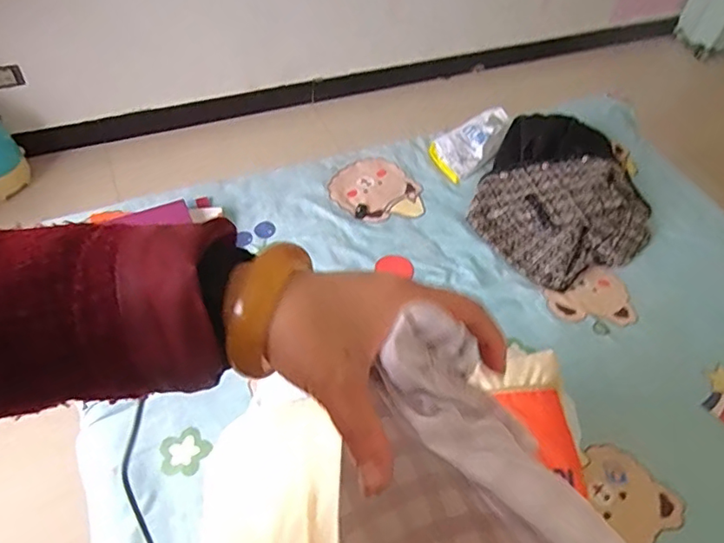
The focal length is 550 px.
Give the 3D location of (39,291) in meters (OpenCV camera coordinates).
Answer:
(-0.150, 0.009, 0.257)

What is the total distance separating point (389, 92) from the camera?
8.058 ft

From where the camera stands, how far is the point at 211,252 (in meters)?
0.27

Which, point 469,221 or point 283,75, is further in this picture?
point 283,75

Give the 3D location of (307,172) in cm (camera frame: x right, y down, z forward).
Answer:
(-12.3, -22.6, 125.7)

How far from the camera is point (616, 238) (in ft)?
3.95

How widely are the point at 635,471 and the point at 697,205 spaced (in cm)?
77.9

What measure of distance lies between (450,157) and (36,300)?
1.17 metres

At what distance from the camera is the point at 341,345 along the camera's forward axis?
0.26 meters

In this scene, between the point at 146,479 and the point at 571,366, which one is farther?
the point at 571,366

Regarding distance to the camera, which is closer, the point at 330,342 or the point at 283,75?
the point at 330,342

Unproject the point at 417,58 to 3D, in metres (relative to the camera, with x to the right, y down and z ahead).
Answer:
(0.241, -0.932, 2.417)

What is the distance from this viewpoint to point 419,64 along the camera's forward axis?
2445 mm

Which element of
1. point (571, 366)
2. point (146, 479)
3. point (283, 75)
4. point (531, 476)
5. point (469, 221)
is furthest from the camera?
point (283, 75)

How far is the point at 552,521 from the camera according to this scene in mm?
237

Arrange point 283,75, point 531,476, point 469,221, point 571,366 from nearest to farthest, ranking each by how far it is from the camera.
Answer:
point 531,476 < point 571,366 < point 469,221 < point 283,75

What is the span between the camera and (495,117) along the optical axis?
1.34m

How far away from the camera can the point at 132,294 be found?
0.849 feet

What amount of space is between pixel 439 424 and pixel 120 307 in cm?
16.1

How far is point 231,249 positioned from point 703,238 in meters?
1.33

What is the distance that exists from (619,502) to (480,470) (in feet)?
2.55

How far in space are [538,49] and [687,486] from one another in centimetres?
224.9

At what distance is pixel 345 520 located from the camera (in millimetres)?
316
